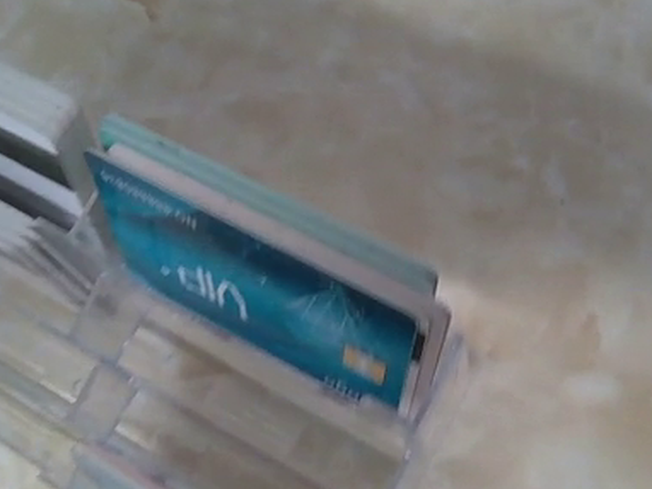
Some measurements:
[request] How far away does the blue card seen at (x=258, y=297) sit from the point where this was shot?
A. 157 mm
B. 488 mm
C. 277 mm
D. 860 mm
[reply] A. 157 mm
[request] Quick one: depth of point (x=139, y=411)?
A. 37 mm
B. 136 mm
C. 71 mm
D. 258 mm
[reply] D. 258 mm
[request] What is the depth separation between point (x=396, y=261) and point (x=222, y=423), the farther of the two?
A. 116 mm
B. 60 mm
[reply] A. 116 mm
